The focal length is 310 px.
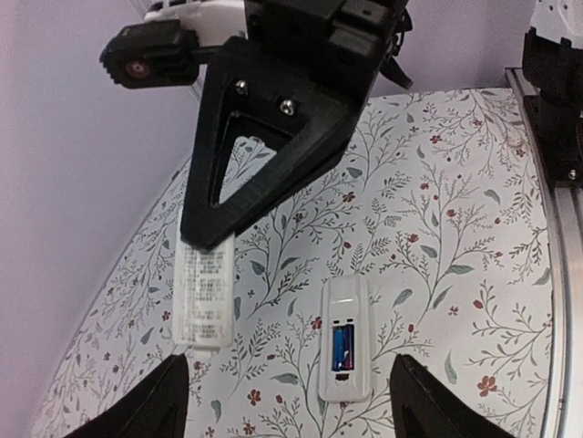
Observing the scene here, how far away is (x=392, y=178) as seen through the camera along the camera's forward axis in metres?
0.408

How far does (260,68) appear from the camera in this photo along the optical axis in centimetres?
11.6

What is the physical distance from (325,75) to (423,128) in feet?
1.310

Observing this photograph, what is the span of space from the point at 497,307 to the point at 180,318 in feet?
0.908

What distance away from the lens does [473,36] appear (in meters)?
0.440

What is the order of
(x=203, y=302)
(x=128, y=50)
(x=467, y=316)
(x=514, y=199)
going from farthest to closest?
(x=514, y=199)
(x=467, y=316)
(x=128, y=50)
(x=203, y=302)

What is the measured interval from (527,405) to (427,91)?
0.514 m

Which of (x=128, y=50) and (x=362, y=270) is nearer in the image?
(x=128, y=50)

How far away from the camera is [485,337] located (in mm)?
229

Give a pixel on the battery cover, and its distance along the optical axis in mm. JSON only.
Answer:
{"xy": [204, 297], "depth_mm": 110}

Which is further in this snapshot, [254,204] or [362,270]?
[362,270]

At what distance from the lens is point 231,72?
116 mm

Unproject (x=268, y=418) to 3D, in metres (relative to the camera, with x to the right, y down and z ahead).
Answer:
(-0.021, 0.204, 0.266)

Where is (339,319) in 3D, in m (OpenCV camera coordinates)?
(0.049, 0.102, 0.288)

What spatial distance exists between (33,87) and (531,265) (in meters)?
0.819

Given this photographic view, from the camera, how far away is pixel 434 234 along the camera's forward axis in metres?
0.325

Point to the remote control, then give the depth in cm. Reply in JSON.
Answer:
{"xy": [347, 338], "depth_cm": 27.2}

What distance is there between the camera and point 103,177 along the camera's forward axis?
577 mm

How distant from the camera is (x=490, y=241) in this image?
11.25 inches
